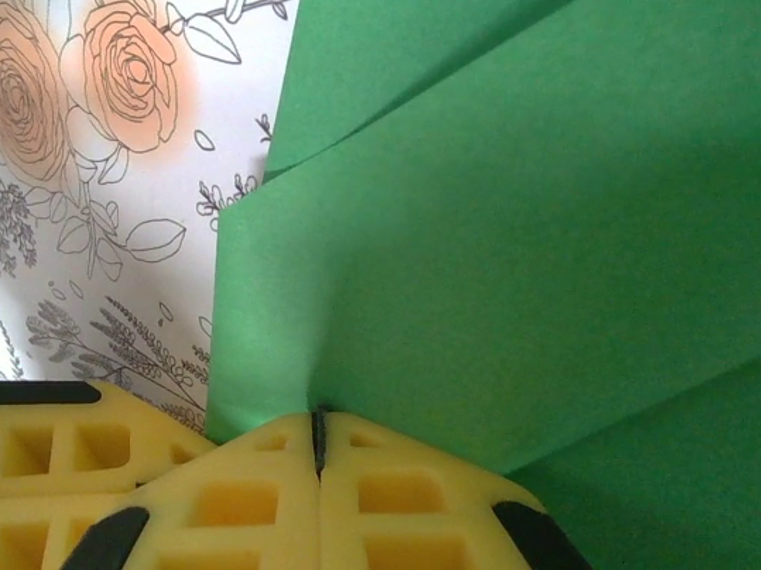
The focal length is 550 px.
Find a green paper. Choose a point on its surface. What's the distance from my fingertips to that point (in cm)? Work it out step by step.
Where the fingertips would meet: at (320, 440), depth ≈ 9.3 cm
Green paper: at (517, 263), depth ≈ 6.2 cm
Forward = object depth − fingertip depth = 6.2 − 9.3 = -3.1 cm
Right of the fingertips ≈ 2.2 cm
Down from the fingertips ≈ -3.2 cm
Straight-line distance = √(forward² + right² + down²) = √((-3.1)² + 2.2² + (-3.2)²) = 5.0 cm
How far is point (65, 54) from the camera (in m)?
0.105
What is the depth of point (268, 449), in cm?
7.8
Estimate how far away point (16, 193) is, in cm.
13.7
